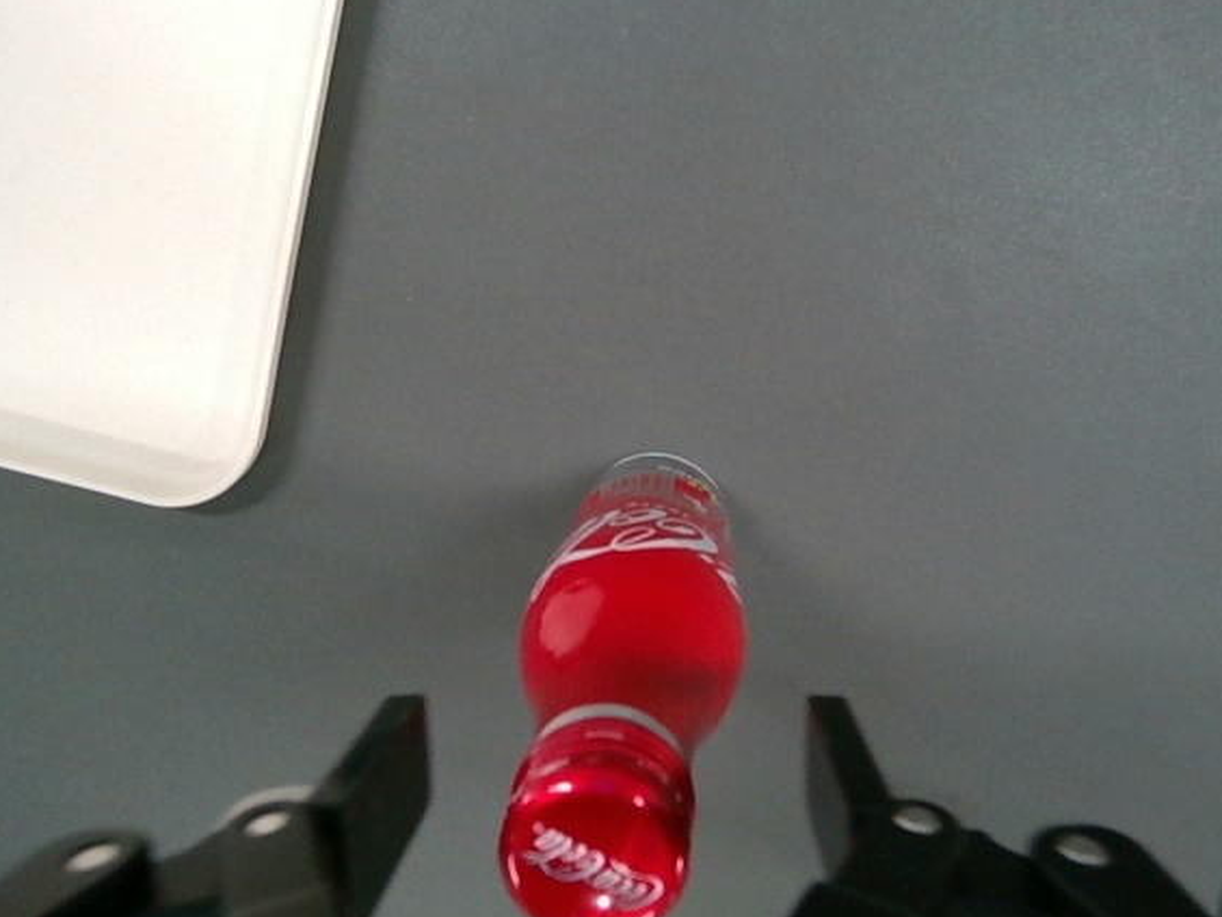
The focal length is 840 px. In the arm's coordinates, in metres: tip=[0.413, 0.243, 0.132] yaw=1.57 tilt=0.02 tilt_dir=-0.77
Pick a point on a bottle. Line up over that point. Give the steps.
Bottle: at (630, 658)
Where the gripper would land: (606, 726)
Error right in the image ≈ 0.004 m
Error up in the image ≈ 0.008 m
Image right, in the arm's axes = (cos(yaw), sin(yaw)) = (cos(1.57), sin(1.57)) = (0.001, 1.000)
Image up, in the arm's axes = (-sin(yaw), cos(yaw)) = (-1.000, 0.001)
Move = error right * image right + error up * image up = 0.004 * (0.001, 1.000) + 0.008 * (-1.000, 0.001) = (-0.008, 0.004) m
Goal = tip + move = (0.413, 0.243) + (-0.008, 0.004) = (0.405, 0.247) m
Distance to move = sqrt((-0.008)^2 + 0.004^2) = 0.009 m
Lined up to begin with (within 0.02 m)? 0.009 < 0.02, so yes
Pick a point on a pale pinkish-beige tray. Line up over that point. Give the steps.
Pale pinkish-beige tray: at (133, 180)
Where the gripper would land: (606, 726)
Error right in the image ≈ -0.169 m
Error up in the image ≈ 0.126 m
Image right, in the arm's axes = (cos(yaw), sin(yaw)) = (cos(1.57), sin(1.57)) = (0.001, 1.000)
Image up, in the arm's axes = (-sin(yaw), cos(yaw)) = (-1.000, 0.001)
Move = error right * image right + error up * image up = -0.169 * (0.001, 1.000) + 0.126 * (-1.000, 0.001) = (-0.126, -0.169) m
Goal = tip + move = (0.413, 0.243) + (-0.126, -0.169) = (0.287, 0.074) m
Distance to move = sqrt((-0.126)^2 + (-0.169)^2) = 0.211 m
Lined up to begin with (within 0.02 m)? 0.211 >= 0.02, so no
